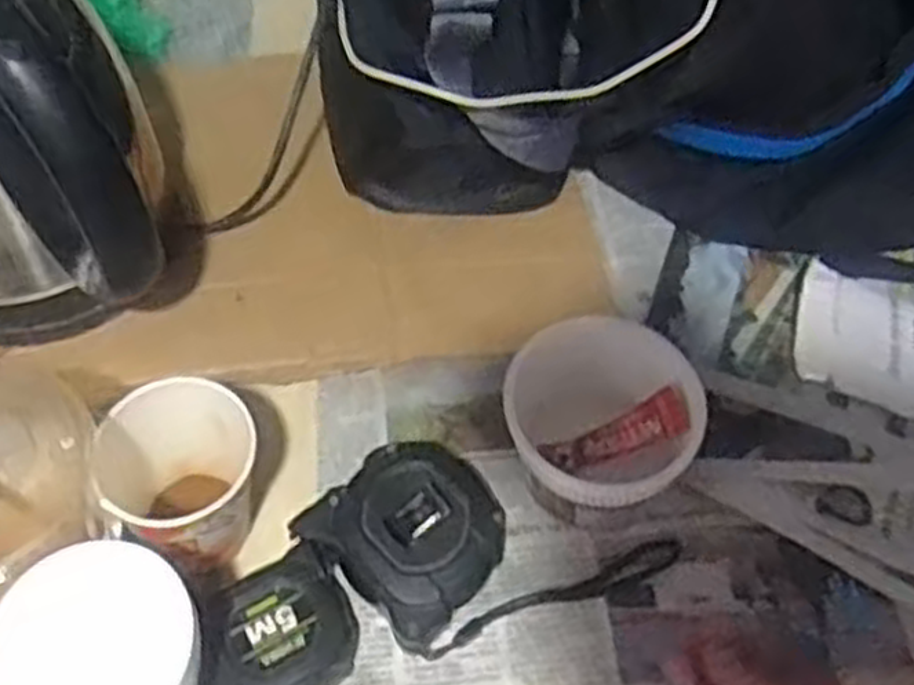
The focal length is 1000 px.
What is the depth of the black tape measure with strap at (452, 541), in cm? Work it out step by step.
Edge pixels: (291, 521), (679, 551)
Actual size: about 18.9 cm
Size in the image = sqrt((679 - 291)^2 + (551 - 521)^2) = 389 px
Depth = focal length * actual size / size in the image = 1000 * 18.9 / 389 = 48.6 cm
